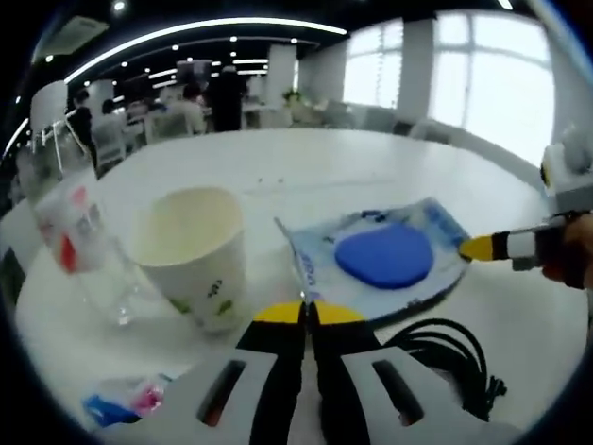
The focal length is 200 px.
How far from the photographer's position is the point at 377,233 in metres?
0.192

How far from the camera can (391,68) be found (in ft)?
7.338

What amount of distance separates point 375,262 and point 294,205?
0.132 metres

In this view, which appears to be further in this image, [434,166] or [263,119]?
[263,119]

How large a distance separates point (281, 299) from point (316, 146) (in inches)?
18.97

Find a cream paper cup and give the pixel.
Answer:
(194, 249)

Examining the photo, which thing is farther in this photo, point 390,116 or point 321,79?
point 321,79

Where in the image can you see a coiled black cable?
[449,358]

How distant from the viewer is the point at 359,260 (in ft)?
0.529

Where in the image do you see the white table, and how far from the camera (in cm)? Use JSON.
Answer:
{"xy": [374, 169], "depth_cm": 39.6}

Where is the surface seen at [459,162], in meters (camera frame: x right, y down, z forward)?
(0.706, -0.254, 0.630)

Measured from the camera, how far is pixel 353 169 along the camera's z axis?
1.266ft

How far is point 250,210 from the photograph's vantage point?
242mm

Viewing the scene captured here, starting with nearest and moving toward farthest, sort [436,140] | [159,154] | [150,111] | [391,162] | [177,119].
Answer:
[391,162]
[159,154]
[177,119]
[436,140]
[150,111]

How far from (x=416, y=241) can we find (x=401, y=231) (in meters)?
0.021

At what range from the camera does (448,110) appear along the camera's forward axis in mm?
1618

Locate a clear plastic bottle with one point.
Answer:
(76,246)

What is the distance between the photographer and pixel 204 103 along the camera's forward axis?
2.331m

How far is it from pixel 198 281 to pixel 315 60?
635.5 cm

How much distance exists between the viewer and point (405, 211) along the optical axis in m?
0.221

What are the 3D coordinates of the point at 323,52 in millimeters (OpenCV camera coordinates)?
(658, -4538, 3902)
